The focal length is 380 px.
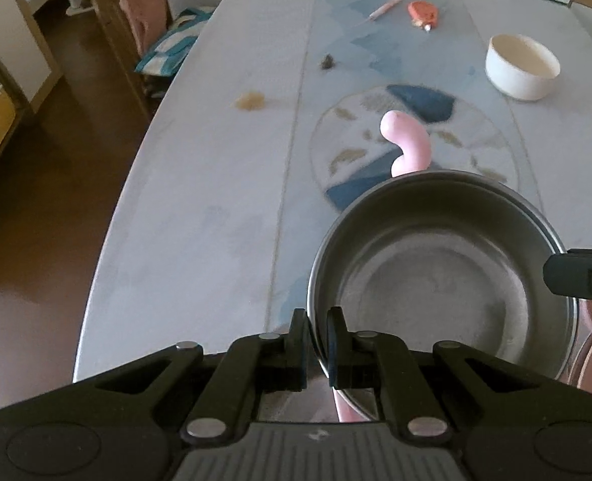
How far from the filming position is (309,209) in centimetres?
37.8

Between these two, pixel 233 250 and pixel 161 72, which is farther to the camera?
pixel 161 72

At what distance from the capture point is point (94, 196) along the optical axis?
4.425 feet

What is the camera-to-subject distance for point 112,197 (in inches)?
52.75

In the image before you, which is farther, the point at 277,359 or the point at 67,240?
the point at 67,240

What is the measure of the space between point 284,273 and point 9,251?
151.2cm

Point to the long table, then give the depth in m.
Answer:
[220, 192], 0.395 m

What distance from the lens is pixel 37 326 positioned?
3.652 feet

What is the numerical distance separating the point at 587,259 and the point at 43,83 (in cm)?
237.7

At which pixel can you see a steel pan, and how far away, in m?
[442,273], 0.179 m

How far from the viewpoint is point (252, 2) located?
597 mm

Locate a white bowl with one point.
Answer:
(522, 65)

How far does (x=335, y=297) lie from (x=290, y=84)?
382 mm

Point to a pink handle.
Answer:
(404, 140)

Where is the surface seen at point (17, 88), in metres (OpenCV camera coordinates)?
(-1.408, -0.732, 1.385)

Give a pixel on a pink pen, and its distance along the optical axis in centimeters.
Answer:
[386, 7], 55.4 centimeters

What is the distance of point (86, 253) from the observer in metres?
1.234

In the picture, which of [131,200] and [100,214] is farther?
[100,214]

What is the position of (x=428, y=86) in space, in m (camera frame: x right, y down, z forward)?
(0.178, -0.209, 0.457)

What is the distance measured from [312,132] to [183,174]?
0.157 metres

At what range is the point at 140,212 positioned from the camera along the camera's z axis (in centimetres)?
39.1

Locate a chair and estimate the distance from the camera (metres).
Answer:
(108, 6), 0.747 metres

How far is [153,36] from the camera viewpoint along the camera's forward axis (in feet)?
3.232
